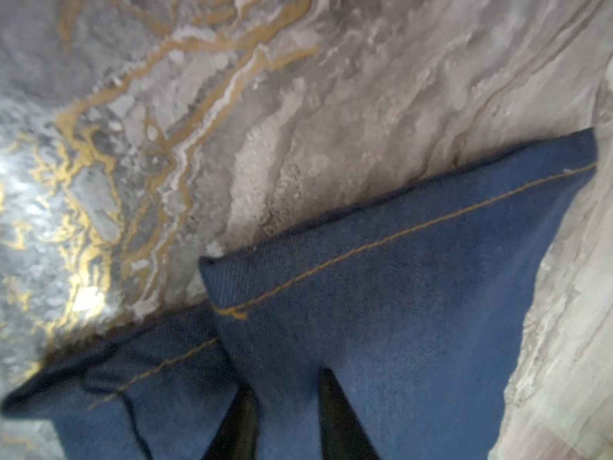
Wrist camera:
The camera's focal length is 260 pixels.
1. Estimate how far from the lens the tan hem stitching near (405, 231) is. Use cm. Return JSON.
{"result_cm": 9.5}
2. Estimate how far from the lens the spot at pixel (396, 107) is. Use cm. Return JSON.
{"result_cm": 8.3}
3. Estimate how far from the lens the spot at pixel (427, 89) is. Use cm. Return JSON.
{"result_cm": 8.5}
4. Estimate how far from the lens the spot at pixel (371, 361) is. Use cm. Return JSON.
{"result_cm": 10.2}
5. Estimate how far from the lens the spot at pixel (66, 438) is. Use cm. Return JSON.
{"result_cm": 6.7}
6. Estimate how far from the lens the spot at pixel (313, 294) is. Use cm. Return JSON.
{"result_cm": 8.5}
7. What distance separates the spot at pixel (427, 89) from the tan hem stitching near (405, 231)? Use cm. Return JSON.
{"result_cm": 4.3}
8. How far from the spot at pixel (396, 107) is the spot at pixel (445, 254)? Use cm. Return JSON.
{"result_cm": 5.6}
